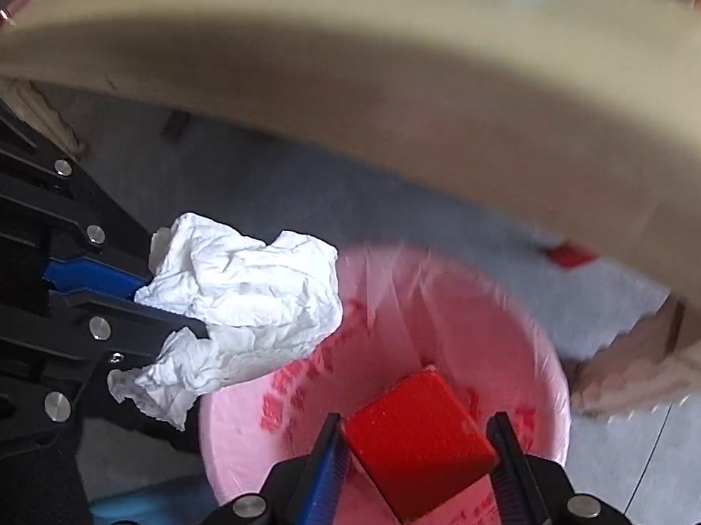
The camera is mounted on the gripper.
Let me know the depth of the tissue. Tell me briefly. The tissue sits about 14.6 centimetres away.
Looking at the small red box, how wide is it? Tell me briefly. It measures about 2.8 centimetres.
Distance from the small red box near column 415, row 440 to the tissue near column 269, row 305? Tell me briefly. Around 7.6 centimetres, point to point.
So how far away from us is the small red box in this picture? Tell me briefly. 10.0 centimetres.
